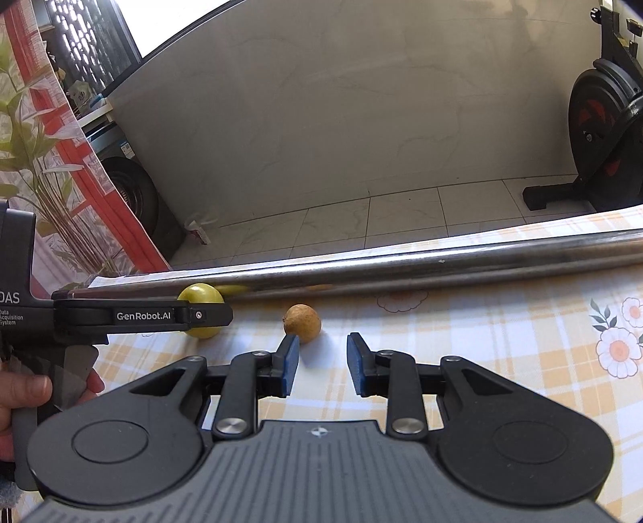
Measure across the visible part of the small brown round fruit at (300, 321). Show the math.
Physical size ≈ 2.7 cm
Opposite edges: (286, 313), (319, 332)
Apparent size = √((319 − 286)² + (332 − 313)²) = 38 px
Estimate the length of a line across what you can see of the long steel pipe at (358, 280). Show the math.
Physical size ≈ 2.7 cm
Opposite edges: (357, 257), (360, 293)
Apparent size = √((360 − 357)² + (293 − 257)²) = 36 px
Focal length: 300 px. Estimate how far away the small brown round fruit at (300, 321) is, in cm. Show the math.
Distance = focal length × physical size / apparent size = 300 × 2.7 / 38 = 21.3 cm
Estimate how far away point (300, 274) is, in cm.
23.8
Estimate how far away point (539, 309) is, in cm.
15.9
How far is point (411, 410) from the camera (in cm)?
6.2
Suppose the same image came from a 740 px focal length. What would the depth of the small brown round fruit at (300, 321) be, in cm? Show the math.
Distance = focal length × physical size / apparent size = 740 × 2.7 / 38 = 52.6 cm
